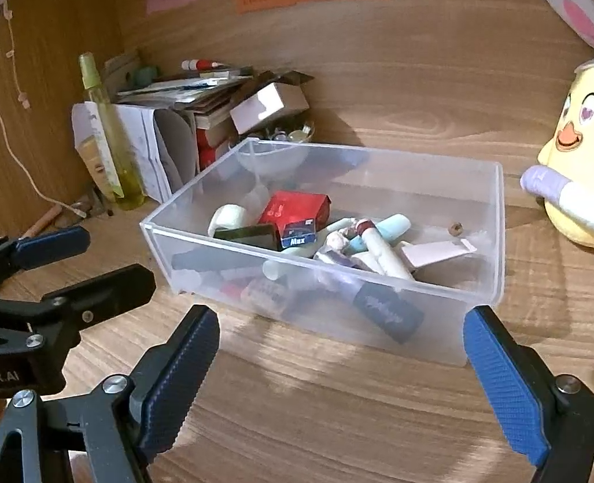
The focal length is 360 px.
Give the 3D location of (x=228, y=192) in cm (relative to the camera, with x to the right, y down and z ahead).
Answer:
(-6.9, -4.8, 35.5)

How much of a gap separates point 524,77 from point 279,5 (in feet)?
1.009

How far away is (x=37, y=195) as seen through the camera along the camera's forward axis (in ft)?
1.464

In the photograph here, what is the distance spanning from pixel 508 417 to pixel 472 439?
0.129 m

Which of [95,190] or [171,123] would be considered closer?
[171,123]

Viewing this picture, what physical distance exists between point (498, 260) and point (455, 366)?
0.080 meters

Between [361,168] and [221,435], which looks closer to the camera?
[221,435]

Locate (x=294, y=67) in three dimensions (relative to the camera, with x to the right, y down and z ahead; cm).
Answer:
(-0.8, -22.3, 42.5)

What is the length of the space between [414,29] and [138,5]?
0.447m

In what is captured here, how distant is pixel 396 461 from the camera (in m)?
0.171

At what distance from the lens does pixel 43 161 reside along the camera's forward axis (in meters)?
0.442

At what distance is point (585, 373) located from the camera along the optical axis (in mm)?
174

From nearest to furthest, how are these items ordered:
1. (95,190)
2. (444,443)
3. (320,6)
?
(444,443) < (320,6) < (95,190)

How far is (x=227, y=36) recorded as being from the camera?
434mm

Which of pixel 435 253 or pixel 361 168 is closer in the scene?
pixel 435 253

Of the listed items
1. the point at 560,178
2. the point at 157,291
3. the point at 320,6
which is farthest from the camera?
the point at 320,6

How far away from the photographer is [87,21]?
0.434 meters

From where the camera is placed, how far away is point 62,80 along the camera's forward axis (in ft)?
1.422

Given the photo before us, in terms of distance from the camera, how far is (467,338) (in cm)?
10.9

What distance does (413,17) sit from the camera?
12.67 inches

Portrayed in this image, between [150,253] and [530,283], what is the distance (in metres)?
0.377

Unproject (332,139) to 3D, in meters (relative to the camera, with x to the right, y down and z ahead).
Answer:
(0.047, -0.136, 0.463)

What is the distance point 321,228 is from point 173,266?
141mm
